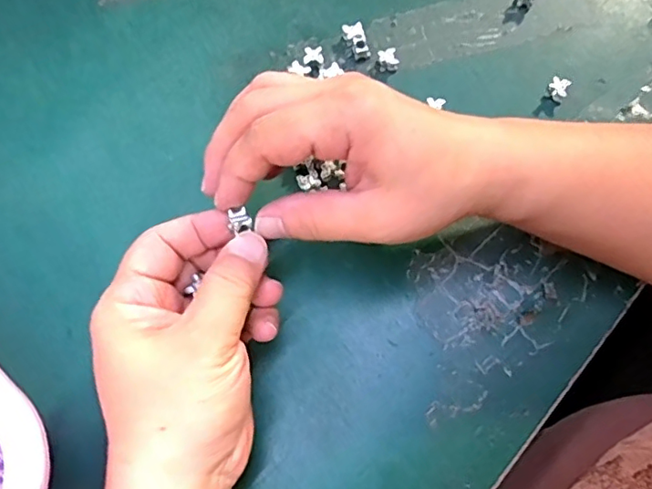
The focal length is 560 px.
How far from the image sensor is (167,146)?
0.324 metres

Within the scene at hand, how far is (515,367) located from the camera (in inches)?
10.92

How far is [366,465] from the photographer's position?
264 millimetres

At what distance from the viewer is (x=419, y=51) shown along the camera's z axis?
33.9 cm

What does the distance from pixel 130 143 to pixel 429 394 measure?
8.44 inches

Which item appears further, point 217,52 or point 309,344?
point 217,52

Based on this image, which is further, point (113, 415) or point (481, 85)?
point (481, 85)

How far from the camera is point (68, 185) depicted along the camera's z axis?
31.8cm

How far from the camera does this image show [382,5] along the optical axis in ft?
1.148

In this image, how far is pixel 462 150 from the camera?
0.738 feet

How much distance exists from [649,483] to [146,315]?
20.2 cm

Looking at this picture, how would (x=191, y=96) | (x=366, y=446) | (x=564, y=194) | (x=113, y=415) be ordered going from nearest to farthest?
1. (x=113, y=415)
2. (x=564, y=194)
3. (x=366, y=446)
4. (x=191, y=96)

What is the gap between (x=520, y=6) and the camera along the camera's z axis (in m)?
0.346

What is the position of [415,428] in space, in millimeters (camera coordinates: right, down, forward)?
(43, 89, 269)

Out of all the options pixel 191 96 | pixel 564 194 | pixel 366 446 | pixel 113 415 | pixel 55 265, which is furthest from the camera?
pixel 191 96

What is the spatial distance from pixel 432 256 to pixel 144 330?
150 mm

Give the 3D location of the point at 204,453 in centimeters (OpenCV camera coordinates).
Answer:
(-4.4, 7.7, 20.7)

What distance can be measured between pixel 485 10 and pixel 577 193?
0.167m

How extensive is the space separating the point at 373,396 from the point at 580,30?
255 millimetres

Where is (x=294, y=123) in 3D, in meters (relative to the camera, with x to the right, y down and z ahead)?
(-0.012, -0.046, 0.216)

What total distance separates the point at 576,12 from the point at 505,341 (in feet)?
0.704

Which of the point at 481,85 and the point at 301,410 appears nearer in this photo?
the point at 301,410

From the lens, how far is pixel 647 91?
32.5 centimetres
